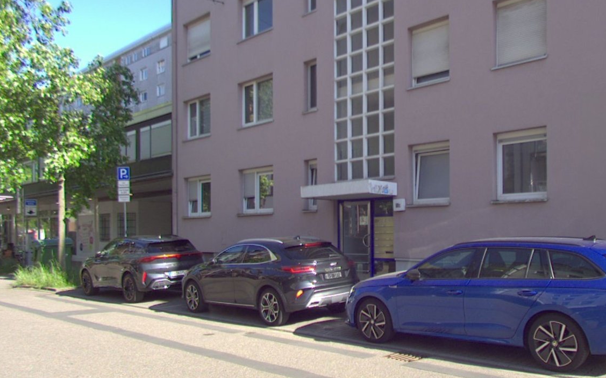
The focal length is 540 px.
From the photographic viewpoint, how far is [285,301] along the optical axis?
9102mm

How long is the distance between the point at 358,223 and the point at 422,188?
2966 mm

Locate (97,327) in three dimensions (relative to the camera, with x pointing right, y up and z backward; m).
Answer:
(-3.59, -2.39, -9.71)

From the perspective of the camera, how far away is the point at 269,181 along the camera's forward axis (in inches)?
765

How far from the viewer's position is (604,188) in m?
9.31

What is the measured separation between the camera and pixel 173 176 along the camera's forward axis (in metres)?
20.5

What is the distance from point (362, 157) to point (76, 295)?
30.0ft

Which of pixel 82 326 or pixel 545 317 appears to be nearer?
pixel 545 317

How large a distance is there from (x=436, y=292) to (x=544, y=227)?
451cm

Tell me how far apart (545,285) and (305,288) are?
4.33 meters

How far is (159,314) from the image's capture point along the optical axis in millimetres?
11487

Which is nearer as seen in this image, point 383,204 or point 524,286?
point 524,286

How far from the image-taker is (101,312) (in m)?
12.1

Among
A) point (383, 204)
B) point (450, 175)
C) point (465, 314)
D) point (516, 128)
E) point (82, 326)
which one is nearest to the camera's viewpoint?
point (465, 314)

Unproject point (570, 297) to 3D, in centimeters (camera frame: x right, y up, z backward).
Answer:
(292, -114, -552)

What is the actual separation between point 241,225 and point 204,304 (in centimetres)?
648

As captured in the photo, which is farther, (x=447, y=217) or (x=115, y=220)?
(x=115, y=220)

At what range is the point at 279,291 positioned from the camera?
9095 mm

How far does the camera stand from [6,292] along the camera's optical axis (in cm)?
1788

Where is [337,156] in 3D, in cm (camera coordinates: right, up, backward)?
(99, 87, -1482)

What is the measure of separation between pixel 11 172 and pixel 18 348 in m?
13.2

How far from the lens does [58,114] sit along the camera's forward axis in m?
19.6

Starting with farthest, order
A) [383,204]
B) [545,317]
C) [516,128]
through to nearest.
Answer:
[383,204], [516,128], [545,317]
